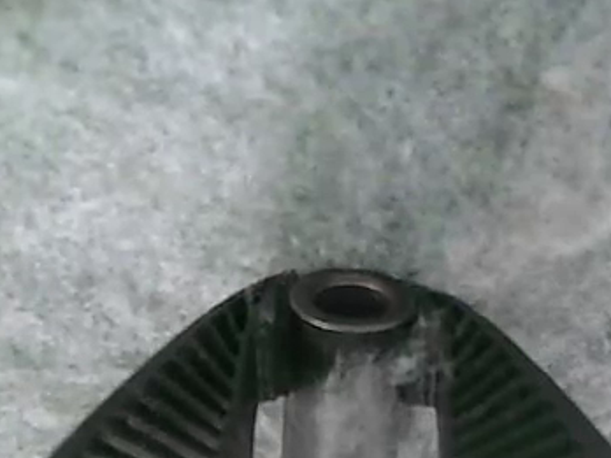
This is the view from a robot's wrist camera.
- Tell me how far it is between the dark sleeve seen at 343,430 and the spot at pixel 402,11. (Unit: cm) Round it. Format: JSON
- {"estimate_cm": 6}
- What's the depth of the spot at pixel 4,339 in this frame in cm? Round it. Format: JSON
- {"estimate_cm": 14}
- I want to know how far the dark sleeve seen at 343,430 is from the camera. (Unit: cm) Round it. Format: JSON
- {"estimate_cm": 11}
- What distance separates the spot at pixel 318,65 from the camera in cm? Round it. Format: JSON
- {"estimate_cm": 11}
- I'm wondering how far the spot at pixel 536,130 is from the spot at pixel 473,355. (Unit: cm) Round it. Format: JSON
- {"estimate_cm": 3}
